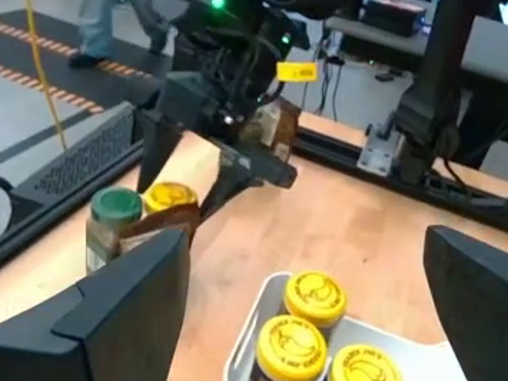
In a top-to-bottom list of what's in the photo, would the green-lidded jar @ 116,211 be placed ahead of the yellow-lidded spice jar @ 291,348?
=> yes
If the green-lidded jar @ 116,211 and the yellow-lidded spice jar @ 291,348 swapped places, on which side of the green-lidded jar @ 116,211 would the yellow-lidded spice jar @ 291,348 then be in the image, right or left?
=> left
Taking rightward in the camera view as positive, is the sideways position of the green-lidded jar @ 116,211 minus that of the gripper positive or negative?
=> negative
